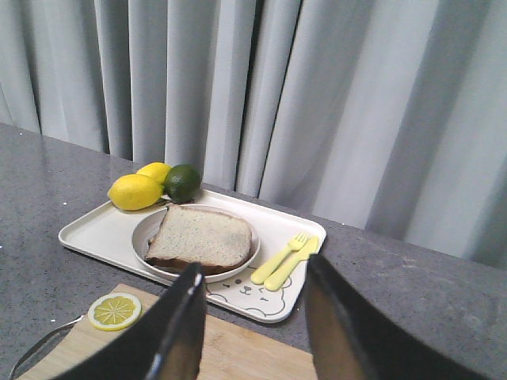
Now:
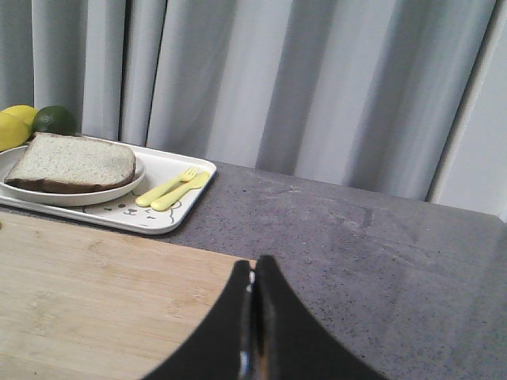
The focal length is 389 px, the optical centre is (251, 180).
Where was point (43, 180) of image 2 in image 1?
[174, 259]
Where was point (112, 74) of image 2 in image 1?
[232, 133]
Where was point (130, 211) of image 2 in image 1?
[245, 290]
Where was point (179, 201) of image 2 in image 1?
[289, 277]
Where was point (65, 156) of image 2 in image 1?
[192, 231]
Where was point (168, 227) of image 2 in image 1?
[280, 317]
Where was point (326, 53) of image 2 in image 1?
[455, 117]
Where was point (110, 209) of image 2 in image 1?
[228, 285]
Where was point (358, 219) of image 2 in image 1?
[481, 313]
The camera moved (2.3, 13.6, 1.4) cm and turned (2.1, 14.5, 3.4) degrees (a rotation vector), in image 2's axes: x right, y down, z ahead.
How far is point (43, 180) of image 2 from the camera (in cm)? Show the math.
Same point in image 1: (174, 259)
Lens distortion: small
Corrected for the turn = (174, 259) rotated by (-2.1, -14.5, -3.4) degrees = (69, 290)
Disparity in y = 290 - 180 = 110 px
Pixels from centre = 290 - 180 = 110 px
Depth = (focal length * move down - pixels from centre * move ahead) / disparity = (389 * 13.6 - 110 * 1.4) / 110 = (5290.4 - 154) / 110 = 5136.4 / 110 = 46.7 cm
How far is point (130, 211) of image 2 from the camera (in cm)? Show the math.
Same point in image 1: (245, 290)
Lens distortion: small
Corrected for the turn = (245, 290) rotated by (-2.1, -14.5, -3.4) degrees = (151, 313)
Disparity in y = 313 - 211 = 102 px
Pixels from centre = 313 - 180 = 133 px
Depth = (focal length * move down - pixels from centre * move ahead) / disparity = (389 * 13.6 - 133 * 1.4) / 102 = (5290.4 - 186.2) / 102 = 5104.2 / 102 = 50.0 cm
